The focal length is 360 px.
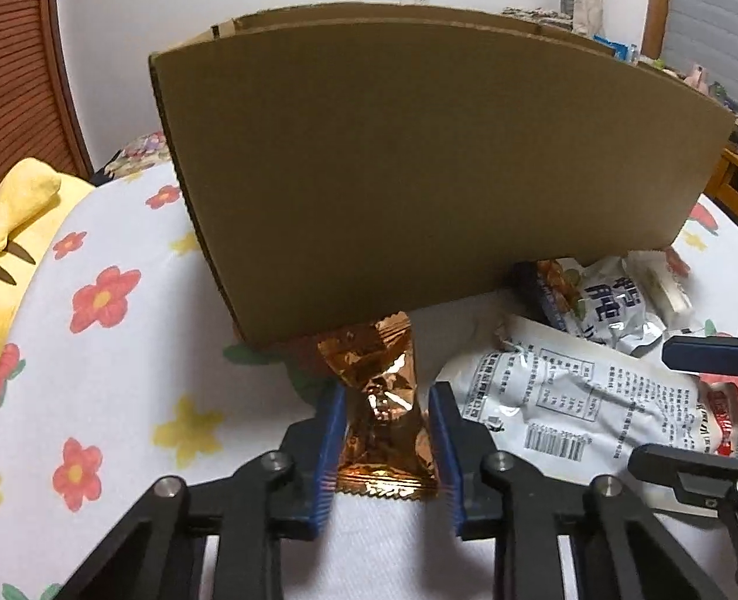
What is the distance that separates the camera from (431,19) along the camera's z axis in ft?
0.808

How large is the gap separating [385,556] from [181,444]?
0.288 feet

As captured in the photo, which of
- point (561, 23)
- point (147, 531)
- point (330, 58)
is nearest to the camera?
point (147, 531)

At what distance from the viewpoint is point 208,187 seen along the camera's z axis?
0.300ft

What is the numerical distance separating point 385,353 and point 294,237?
2.00 inches

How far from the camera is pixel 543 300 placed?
147mm

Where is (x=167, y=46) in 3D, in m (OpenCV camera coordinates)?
(-1.050, -1.280, 1.278)

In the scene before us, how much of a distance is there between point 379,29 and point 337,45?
11 mm

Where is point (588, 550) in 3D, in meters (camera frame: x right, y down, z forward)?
(0.043, 0.051, 0.049)

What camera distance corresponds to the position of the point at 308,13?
0.731 ft

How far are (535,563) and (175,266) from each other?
0.212 m

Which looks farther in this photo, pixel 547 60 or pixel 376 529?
pixel 376 529

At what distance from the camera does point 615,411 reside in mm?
109

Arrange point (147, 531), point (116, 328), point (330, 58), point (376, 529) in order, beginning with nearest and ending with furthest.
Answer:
point (147, 531)
point (330, 58)
point (376, 529)
point (116, 328)

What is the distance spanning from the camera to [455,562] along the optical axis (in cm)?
9.3

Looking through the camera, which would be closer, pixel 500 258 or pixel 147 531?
pixel 147 531

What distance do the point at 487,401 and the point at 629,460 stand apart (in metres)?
0.061

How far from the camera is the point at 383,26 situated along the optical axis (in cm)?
6.8

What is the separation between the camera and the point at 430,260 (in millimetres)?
141

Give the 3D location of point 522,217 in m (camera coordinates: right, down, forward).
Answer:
(0.063, -0.034, 0.135)

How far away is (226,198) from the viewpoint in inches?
3.79

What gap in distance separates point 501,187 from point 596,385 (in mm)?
84

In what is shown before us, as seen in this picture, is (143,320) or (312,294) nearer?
(312,294)
